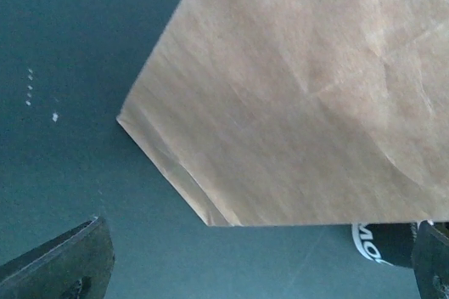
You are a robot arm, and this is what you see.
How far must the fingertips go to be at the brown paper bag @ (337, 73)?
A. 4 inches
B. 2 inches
B
